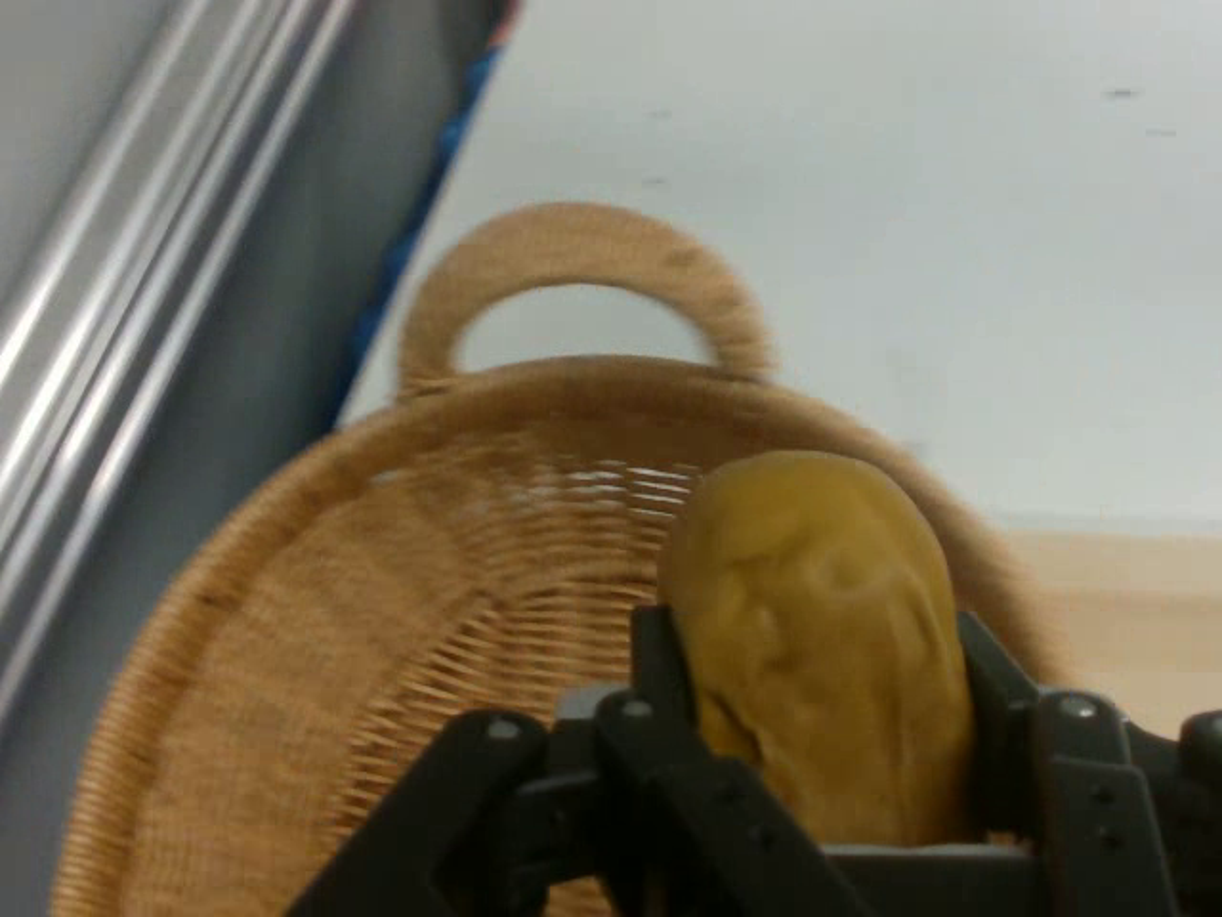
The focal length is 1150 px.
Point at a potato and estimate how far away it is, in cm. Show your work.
Pixel: (821, 639)
Edge pixels: (689, 671), (957, 632)
Apparent span = sqrt((957 - 689)**2 + (671 - 632)**2) = 271 px
True span ~ 3.7 cm
Depth = focal length * true span / apparent span = 1150 * 3.7 / 271 = 15.7 cm
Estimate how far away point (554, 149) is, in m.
0.487
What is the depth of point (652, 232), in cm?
30.2
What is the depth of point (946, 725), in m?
0.152
